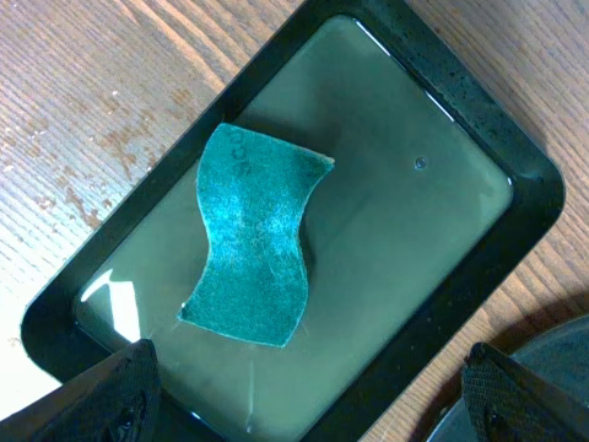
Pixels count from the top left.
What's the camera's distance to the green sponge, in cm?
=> Estimated at 22.3 centimeters.
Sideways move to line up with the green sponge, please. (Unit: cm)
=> It's 3.3 centimeters left.
